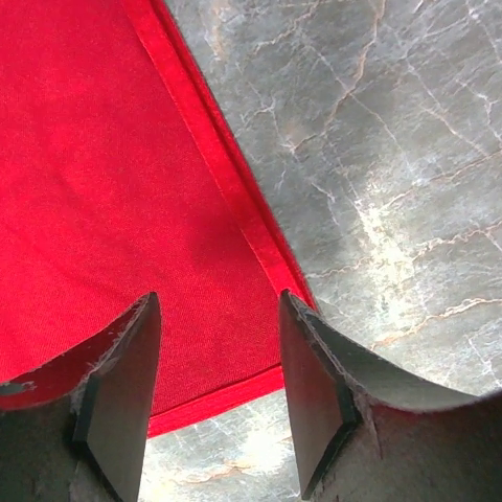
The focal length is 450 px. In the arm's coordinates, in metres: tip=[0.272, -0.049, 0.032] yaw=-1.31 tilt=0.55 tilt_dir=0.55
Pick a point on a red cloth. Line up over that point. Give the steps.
Red cloth: pixel (18, 182)
Spot straight below the gripper: (231, 271)
Offset right in the image ≈ -0.085 m
Offset up in the image ≈ 0.032 m
Image right, in the arm's axes = (cos(yaw), sin(yaw)) = (cos(-1.31), sin(-1.31)) = (0.258, -0.966)
Image up, in the arm's axes = (-sin(yaw), cos(yaw)) = (0.966, 0.258)
Move = offset right × image right + offset up × image up = -0.085 × (0.258, -0.966) + 0.032 × (0.966, 0.258) = (0.009, 0.090) m
New position = tip + move = (0.272, -0.049) + (0.009, 0.090) = (0.281, 0.041) m
Distance to move = √(0.009² + 0.090²) = 0.090 m
Lined up before moving (within 0.02 m)? 0.090 ≥ 0.02, so no
